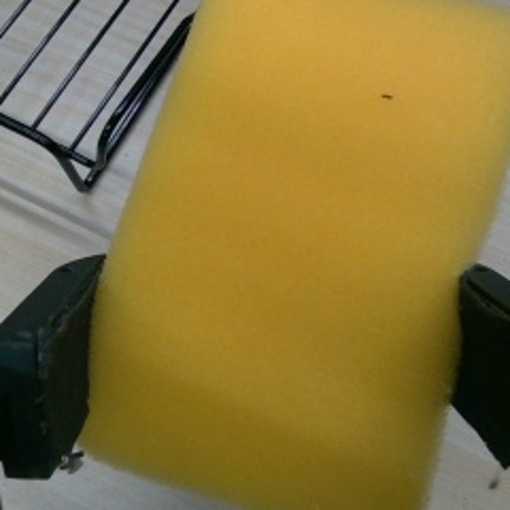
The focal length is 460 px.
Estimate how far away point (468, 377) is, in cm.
8.4
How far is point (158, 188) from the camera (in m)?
0.089
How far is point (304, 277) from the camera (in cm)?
8.6
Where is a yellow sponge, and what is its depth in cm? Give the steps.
Location: (313, 200)
Opposite edges: (131, 196), (456, 278)
Span in pixels = sqrt((456 - 131)**2 + (278 - 196)**2) = 335 px
Real span ~ 6.4 cm
Depth = focal length * real span / span in pixels = 460 * 6.4 / 335 = 8.8 cm
